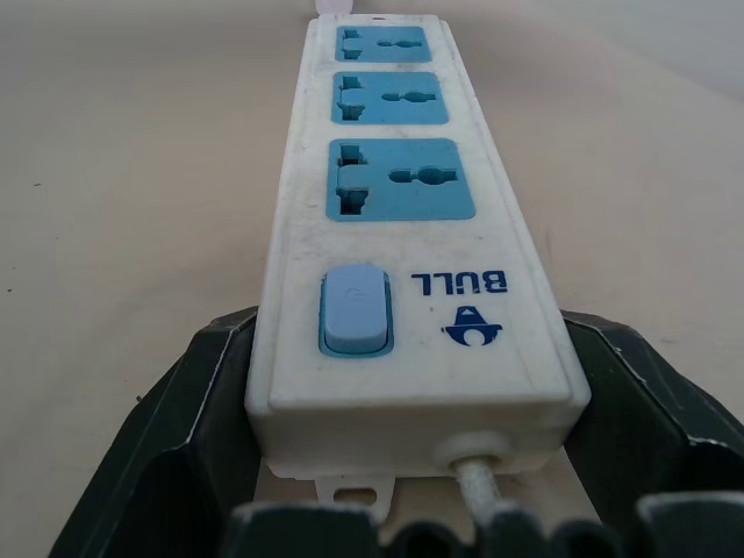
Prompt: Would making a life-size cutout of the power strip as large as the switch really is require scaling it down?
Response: yes

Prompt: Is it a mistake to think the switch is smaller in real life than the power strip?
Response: no

